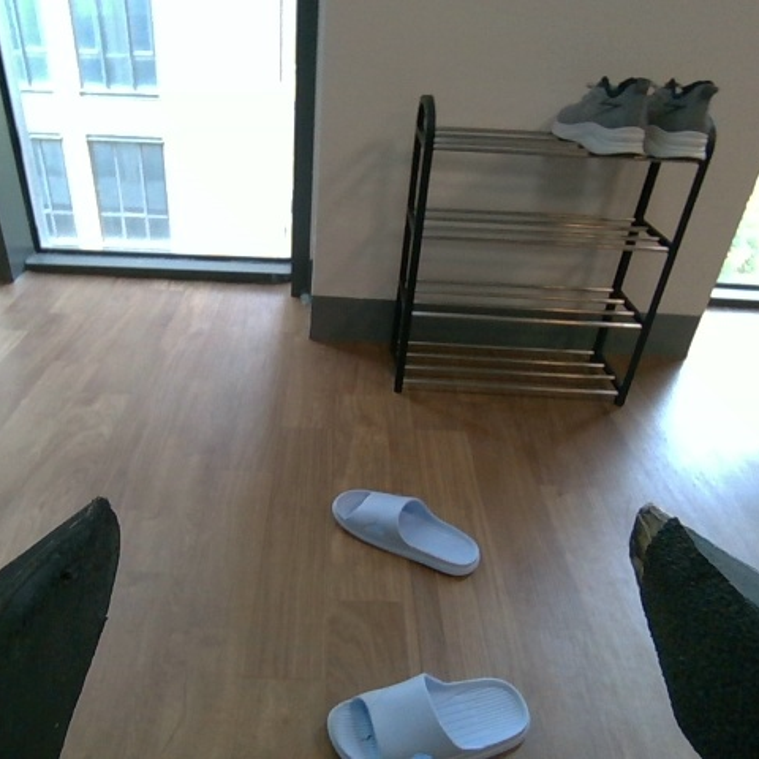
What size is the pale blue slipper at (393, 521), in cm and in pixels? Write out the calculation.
Physical size ≈ 20.4 cm
Edge pixels: (336, 499), (479, 554)
Size in the image = √((479 - 336)² + (554 - 499)²) = 153 px
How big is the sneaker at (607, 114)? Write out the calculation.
Physical size ≈ 13.6 cm
Edge pixels: (562, 109), (645, 119)
Size in the image = √((645 - 562)² + (119 - 109)²) = 84 px
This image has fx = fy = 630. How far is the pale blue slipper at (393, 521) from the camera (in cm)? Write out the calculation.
Distance from the camera = focal length · physical size / size in the image = 630 · 20.4 / 153 = 84.0 cm
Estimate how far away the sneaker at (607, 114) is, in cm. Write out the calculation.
Distance from the camera = focal length · physical size / size in the image = 630 · 13.6 / 84 = 102.0 cm
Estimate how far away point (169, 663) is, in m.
0.70
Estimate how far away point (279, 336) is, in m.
1.35
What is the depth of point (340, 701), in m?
0.67
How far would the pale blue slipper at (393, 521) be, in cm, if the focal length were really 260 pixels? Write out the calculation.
Distance from the camera = focal length · physical size / size in the image = 260 · 20.4 / 153 = 34.7 cm
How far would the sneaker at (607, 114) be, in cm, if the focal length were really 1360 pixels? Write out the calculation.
Distance from the camera = focal length · physical size / size in the image = 1360 · 13.6 / 84 = 220.2 cm
